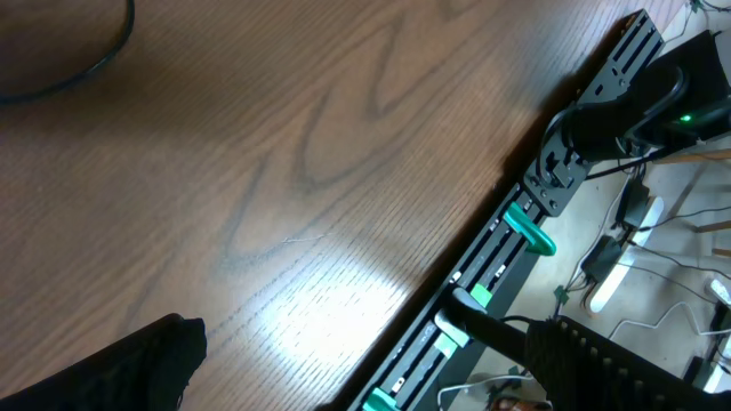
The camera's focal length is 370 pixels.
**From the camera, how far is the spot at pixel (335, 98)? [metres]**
0.348 metres.

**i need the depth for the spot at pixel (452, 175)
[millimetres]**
396 millimetres from the camera.

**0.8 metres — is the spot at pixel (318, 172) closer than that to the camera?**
yes

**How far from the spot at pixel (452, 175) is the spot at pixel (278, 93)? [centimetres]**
I'd say 19.5 centimetres.

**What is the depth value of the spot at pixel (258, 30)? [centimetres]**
Somewhere near 32.1 centimetres.

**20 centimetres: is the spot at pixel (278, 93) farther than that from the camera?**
yes

